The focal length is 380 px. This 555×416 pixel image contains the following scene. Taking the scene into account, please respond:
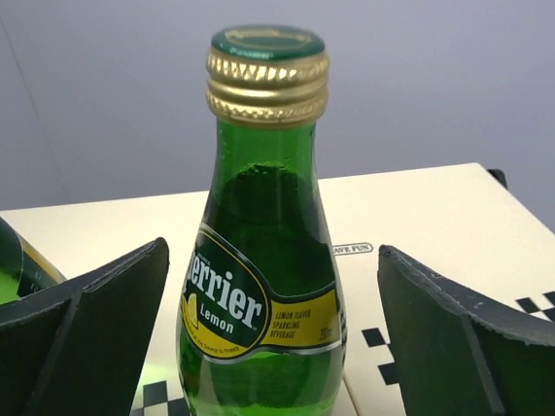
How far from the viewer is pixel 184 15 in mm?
417

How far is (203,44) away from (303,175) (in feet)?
1.283

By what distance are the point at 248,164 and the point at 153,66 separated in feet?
1.370

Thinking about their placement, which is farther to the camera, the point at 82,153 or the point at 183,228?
the point at 82,153

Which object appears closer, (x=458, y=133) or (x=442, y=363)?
(x=442, y=363)

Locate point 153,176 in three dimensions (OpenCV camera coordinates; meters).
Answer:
(-0.178, -0.045, 0.548)

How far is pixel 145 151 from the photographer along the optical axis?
52.3cm

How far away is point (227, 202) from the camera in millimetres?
101

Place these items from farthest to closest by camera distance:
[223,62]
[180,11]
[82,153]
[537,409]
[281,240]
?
[82,153] → [180,11] → [281,240] → [223,62] → [537,409]

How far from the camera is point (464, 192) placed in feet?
1.177

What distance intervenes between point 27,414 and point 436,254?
11.14 inches

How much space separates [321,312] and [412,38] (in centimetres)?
39.9

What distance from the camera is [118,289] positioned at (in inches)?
4.25

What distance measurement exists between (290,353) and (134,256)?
5.9 centimetres

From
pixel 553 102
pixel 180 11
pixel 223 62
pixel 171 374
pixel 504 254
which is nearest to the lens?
pixel 223 62

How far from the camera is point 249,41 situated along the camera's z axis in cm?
8.2

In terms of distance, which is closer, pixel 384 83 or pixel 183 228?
pixel 183 228

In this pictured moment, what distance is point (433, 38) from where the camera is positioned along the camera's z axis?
0.418 metres

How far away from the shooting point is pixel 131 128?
50.3 cm

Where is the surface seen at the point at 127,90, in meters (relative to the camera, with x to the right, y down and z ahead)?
(-0.185, -0.145, 0.472)

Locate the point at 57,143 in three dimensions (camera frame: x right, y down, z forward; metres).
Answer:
(-0.298, -0.088, 0.519)

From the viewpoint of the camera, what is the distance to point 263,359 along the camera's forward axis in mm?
117

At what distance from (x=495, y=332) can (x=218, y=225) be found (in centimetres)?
7.0
